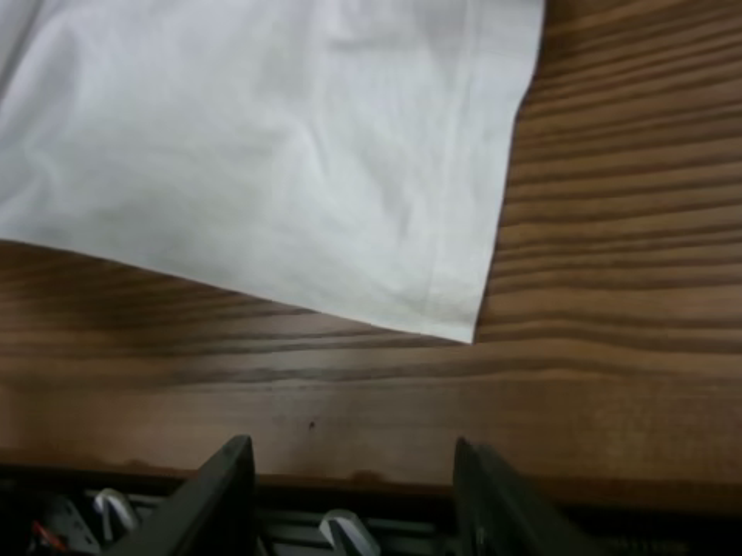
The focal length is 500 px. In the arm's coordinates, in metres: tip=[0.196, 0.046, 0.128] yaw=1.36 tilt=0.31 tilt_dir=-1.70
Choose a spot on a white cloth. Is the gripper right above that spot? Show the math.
White cloth: pixel (249, 145)
Where the gripper would land: (468, 222)
Error right in the image ~ -0.104 m
Error up in the image ~ 0.025 m
Image right, in the arm's axes = (cos(yaw), sin(yaw)) = (cos(1.36), sin(1.36)) = (0.209, 0.978)
Image up, in the arm's axes = (-sin(yaw), cos(yaw)) = (-0.978, 0.209)
Move = error right * image right + error up * image up = -0.104 * (0.209, 0.978) + 0.025 * (-0.978, 0.209) = (-0.046, -0.096) m
New position = tip + move = (0.196, 0.046) + (-0.046, -0.096) = (0.150, -0.050) m
Distance to move = sqrt((-0.046)**2 + (-0.096)**2) = 0.106 m
Lined up (within 0.02 m)? 0.106 >= 0.02, so no
